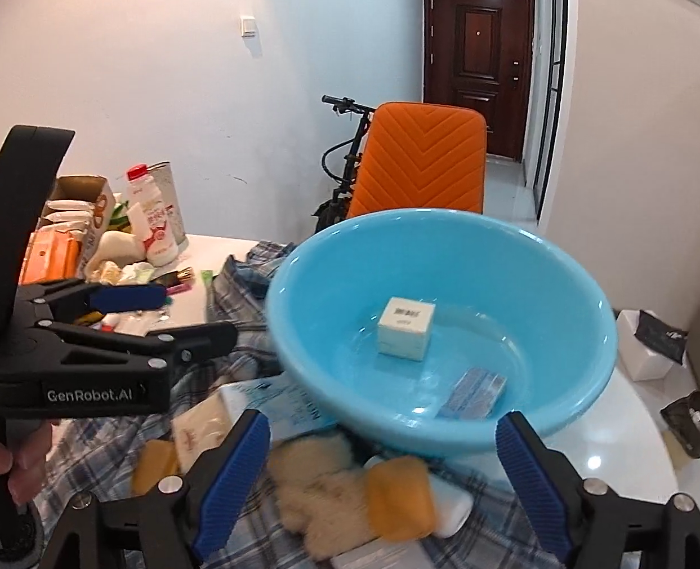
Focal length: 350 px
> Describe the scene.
A light-blue basin holding a small white box and a blue packet sits on a cluttered table partly covered with plaid cloth. Black gripper parts with blue pads reach in from the edges. Behind the table are an orange chair, a parked two-wheeler with handlebars and a dark door.
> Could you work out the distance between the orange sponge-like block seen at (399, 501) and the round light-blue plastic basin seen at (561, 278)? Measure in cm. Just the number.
25.9
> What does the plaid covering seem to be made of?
Woven fabric
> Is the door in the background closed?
Yes, the dark brown door is closed.
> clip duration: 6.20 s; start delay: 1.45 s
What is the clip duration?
6.20 s
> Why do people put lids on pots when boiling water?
A lid traps heat, so the water boils faster.
